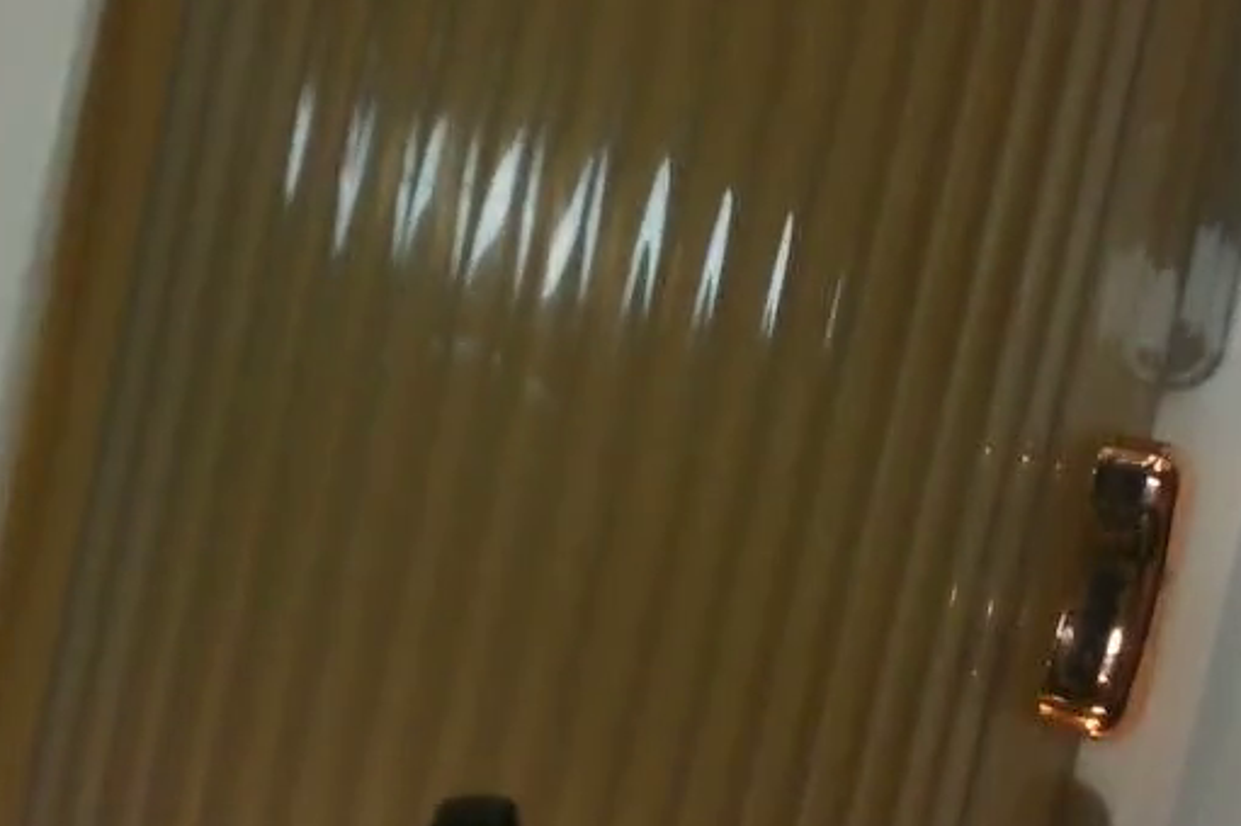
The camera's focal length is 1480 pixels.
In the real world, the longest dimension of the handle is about 4.4 centimetres.
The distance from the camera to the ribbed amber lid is 22.5 centimetres.
